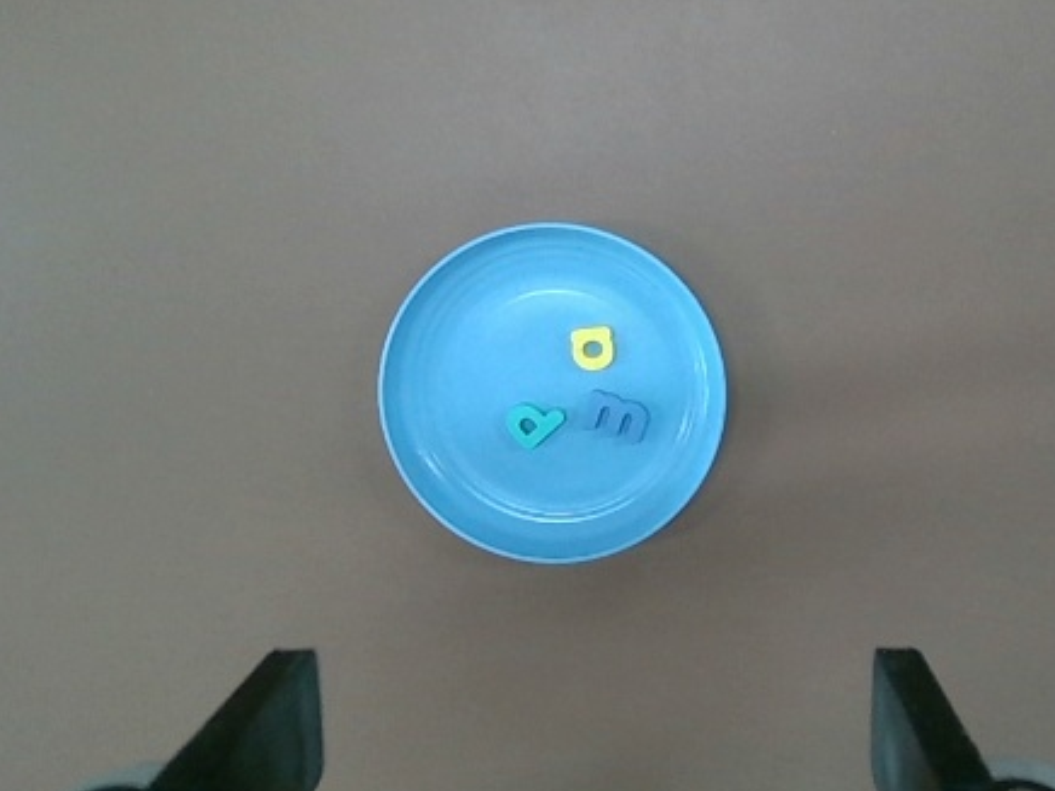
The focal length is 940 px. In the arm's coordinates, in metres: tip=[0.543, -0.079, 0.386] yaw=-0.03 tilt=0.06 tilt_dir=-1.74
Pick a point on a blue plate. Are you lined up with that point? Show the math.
Blue plate: at (550, 388)
Spot straight below the gripper: (646, 324)
Error right in the picture ≈ -0.058 m
Error up in the picture ≈ -0.037 m
Picture right, in the arm's axes = (cos(yaw), sin(yaw)) = (cos(-0.03), sin(-0.03)) = (1.000, -0.030)
Picture up, in the arm's axes = (-sin(yaw), cos(yaw)) = (0.030, 1.000)
Move = error right × picture right + error up × picture up = -0.058 × (1.000, -0.030) + (-0.037) × (0.030, 1.000) = (-0.059, -0.035) m
New position = tip + move = (0.543, -0.079) + (-0.059, -0.035) = (0.484, -0.114) m
Distance to move = √((-0.059)² + (-0.035)²) = 0.069 m
Lined up (within 0.02 m)? 0.069 ≥ 0.02, so no
